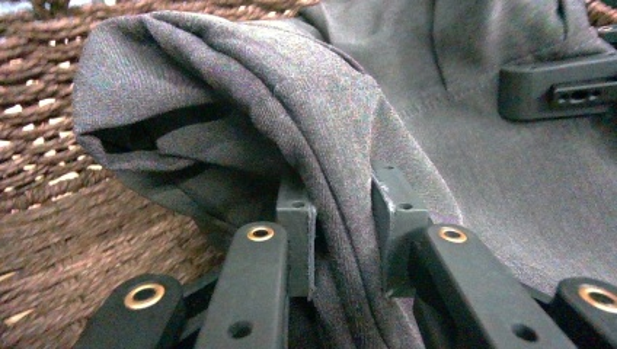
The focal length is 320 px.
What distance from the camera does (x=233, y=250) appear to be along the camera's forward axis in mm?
66

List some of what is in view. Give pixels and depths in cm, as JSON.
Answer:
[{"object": "brown wicker basket", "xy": [44, 146], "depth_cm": 15.9}]

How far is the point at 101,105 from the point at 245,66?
0.135 feet

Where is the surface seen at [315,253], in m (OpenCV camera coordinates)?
(0.002, 0.021, 0.085)

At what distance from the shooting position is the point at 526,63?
139 millimetres

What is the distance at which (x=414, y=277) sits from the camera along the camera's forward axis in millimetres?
76

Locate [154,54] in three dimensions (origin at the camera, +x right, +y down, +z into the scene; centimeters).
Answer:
(-4.3, -3.4, 8.8)

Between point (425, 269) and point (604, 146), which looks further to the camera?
point (604, 146)

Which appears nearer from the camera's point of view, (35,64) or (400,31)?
(35,64)

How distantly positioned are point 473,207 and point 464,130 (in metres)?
0.039

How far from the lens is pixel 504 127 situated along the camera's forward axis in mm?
144

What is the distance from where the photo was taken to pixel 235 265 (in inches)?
2.44

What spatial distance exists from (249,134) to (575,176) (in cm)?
13.1

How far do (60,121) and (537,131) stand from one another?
0.738ft

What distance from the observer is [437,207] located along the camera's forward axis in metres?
0.114

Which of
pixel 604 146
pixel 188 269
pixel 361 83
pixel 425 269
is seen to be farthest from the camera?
pixel 188 269

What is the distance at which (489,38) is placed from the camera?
146 millimetres

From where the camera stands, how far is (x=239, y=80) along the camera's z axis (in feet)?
0.275
